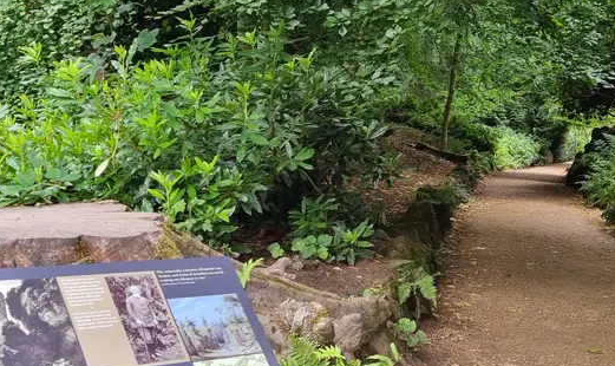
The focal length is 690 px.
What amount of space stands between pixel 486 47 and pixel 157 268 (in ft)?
41.5

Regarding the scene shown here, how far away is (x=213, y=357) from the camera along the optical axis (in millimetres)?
2809

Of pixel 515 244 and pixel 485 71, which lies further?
pixel 485 71

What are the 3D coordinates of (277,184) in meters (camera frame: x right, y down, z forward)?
(-0.27, 0.02, 6.32)

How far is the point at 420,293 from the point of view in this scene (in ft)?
20.7

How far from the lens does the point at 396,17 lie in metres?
6.49

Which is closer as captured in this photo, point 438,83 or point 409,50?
point 409,50

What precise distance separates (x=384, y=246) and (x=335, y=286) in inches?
53.5

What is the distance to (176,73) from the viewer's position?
20.2 feet

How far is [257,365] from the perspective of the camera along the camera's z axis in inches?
114

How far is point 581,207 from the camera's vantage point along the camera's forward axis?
14.8m

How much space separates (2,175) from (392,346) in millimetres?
3138

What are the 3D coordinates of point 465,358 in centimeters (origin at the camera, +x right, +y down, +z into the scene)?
(133, 147, 577)

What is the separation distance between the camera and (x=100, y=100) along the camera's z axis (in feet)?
18.8

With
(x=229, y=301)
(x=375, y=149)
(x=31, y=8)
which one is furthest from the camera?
(x=31, y=8)

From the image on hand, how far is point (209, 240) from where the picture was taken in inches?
208

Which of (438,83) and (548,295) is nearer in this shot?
(548,295)

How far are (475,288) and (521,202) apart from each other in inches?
300

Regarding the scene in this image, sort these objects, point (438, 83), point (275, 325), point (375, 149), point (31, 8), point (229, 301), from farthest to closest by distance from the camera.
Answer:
point (438, 83)
point (31, 8)
point (375, 149)
point (275, 325)
point (229, 301)

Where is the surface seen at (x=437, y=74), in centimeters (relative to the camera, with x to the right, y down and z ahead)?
(285, -237, 1511)

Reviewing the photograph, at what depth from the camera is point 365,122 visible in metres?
7.38

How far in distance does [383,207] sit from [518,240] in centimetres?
322

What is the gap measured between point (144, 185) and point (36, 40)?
15.1 feet
